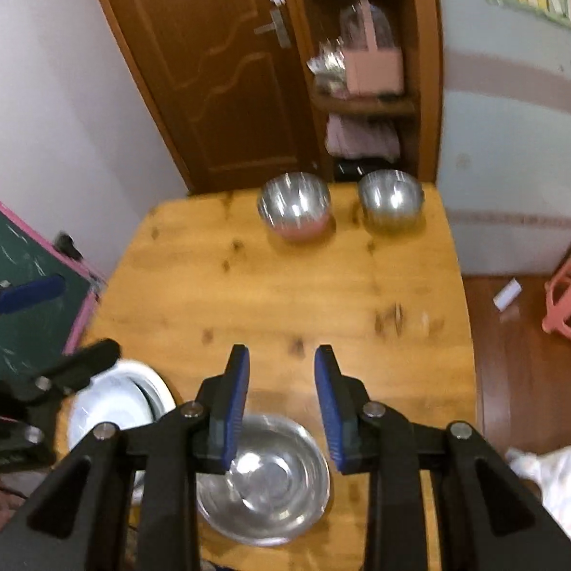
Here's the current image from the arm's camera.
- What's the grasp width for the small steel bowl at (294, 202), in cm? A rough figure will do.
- Approx. 12 cm
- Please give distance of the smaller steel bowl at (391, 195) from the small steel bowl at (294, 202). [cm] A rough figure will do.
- Approx. 17 cm
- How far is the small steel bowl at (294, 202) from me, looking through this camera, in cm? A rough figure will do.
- Approx. 50 cm
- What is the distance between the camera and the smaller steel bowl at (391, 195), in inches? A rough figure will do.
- Approx. 18 in
